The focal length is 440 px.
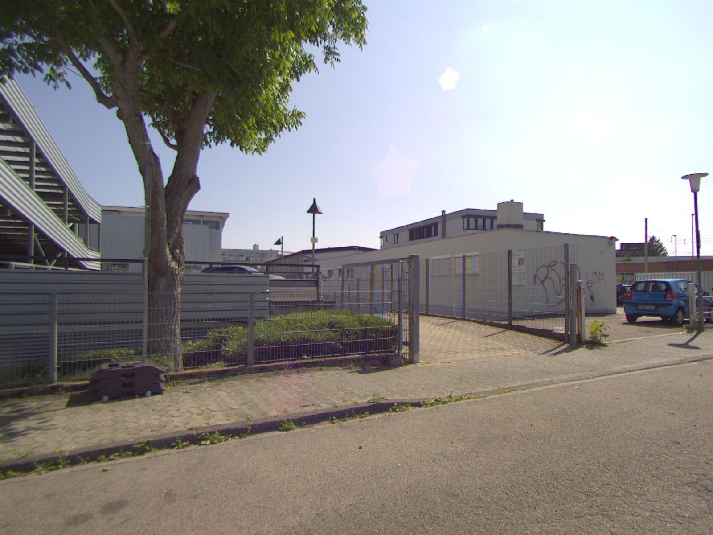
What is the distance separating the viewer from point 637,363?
25.9ft

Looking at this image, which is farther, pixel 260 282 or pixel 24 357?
pixel 260 282

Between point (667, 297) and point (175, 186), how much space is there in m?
14.7

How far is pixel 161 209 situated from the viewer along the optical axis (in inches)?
319

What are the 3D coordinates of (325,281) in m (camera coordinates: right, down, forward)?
(-2.89, 1.26, 41.69)

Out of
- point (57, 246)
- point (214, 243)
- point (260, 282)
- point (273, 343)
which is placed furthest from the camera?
point (214, 243)

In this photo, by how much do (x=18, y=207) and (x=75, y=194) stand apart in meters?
8.60

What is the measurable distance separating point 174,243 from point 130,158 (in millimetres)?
1755

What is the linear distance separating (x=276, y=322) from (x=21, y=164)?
17696 mm

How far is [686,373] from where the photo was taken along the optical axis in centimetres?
701

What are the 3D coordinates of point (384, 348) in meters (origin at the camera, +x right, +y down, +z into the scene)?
(0.54, 1.48, 8.32)

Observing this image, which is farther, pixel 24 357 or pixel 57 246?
pixel 57 246

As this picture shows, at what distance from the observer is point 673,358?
8499 millimetres

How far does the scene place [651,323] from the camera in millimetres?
13553

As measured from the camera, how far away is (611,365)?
763 cm

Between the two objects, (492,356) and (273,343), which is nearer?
(273,343)

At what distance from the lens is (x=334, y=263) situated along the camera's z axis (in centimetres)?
3914

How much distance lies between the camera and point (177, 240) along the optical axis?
330 inches

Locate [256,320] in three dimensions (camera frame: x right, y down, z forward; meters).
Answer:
(-2.24, 1.13, 9.79)

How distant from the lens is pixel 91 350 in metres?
8.55

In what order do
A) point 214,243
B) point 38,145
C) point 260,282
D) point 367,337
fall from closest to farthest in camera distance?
point 367,337
point 260,282
point 38,145
point 214,243

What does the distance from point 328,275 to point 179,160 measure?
32.8m

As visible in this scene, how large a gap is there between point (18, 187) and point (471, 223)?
170 feet
